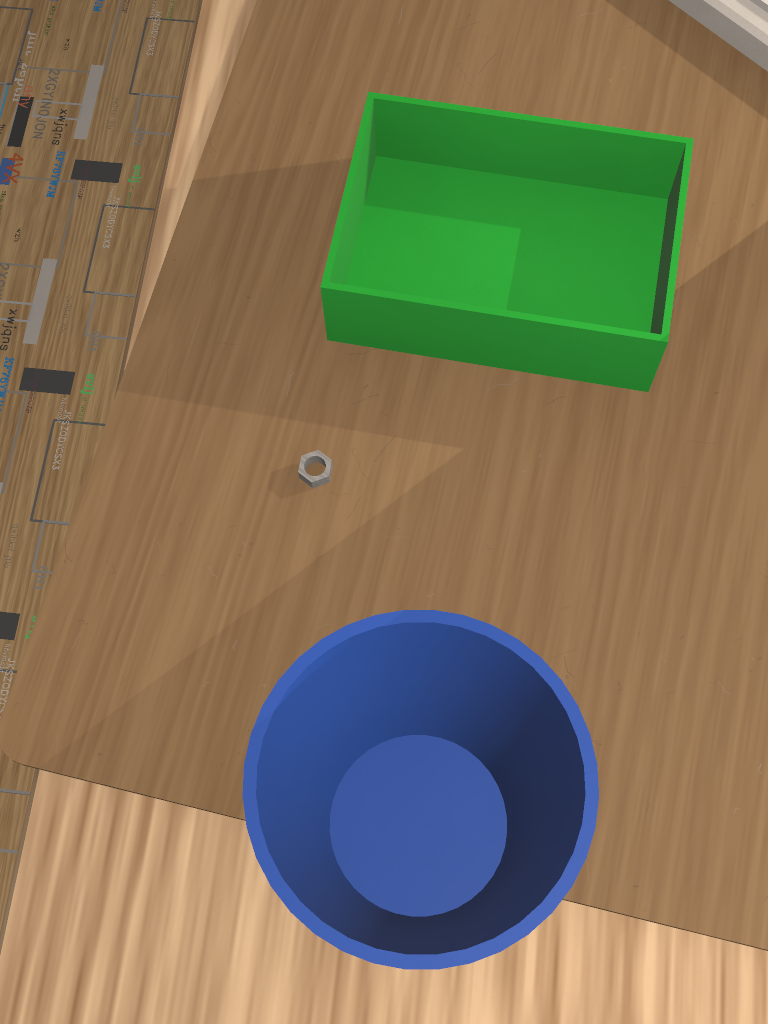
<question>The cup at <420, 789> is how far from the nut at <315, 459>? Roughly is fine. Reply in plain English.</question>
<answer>I get 4 inches.</answer>
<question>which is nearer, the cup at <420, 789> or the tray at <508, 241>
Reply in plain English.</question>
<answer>That's the cup.</answer>
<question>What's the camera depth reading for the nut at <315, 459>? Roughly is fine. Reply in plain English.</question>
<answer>The depth is 15 inches.</answer>
